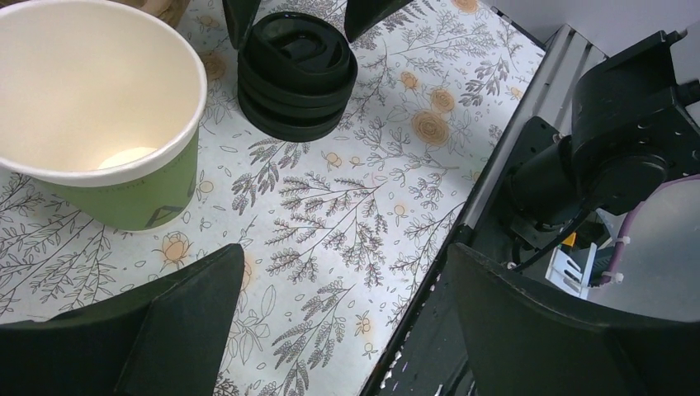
The point at (562, 375) lies at roughly 6.9 cm from the camera.
Relative to the camera, the point at (614, 273) is deeper than the point at (375, 238) by 5.3 cm.
The depth of the point at (621, 223) is 36.1 cm.
Looking through the camera, the point at (343, 51) is about 26.2 cm away.
From where the picture was taken, the point at (165, 185) is about 17.1 cm away.
Between the point at (621, 223) and the point at (390, 334), the distance is 28.3 cm.
Looking through the camera, the point at (390, 334) is about 24.9 cm away.
